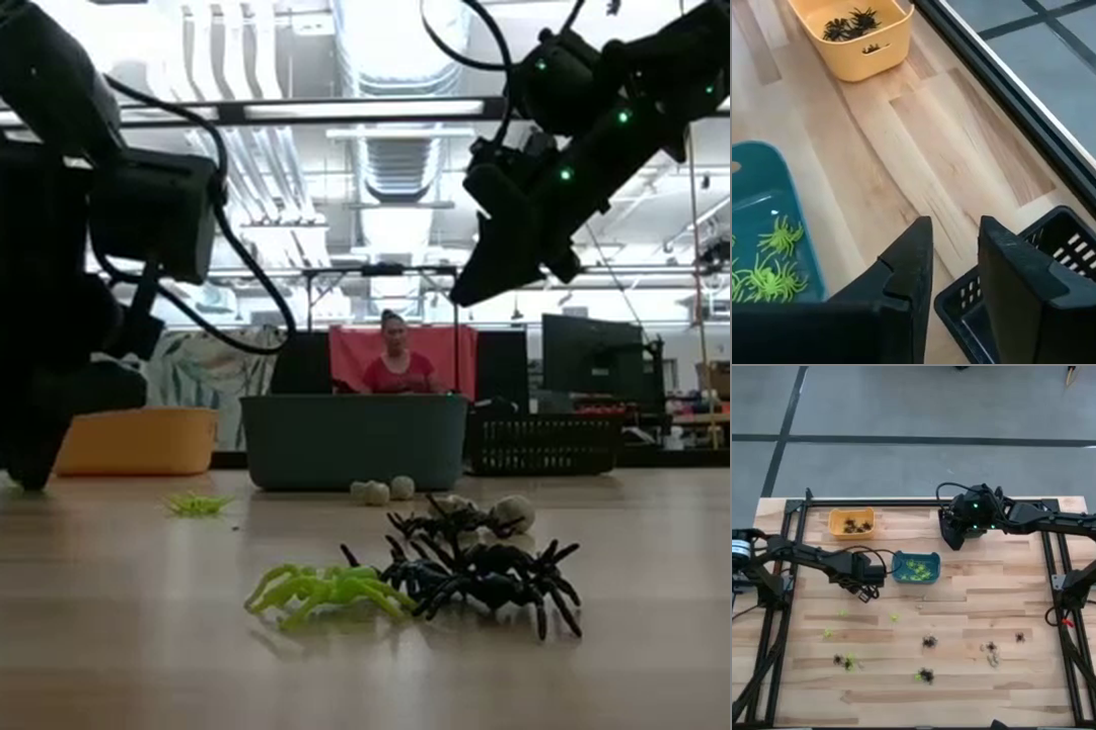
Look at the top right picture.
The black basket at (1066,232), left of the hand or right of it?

Right

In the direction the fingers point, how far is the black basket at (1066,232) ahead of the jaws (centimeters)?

10.4 centimeters

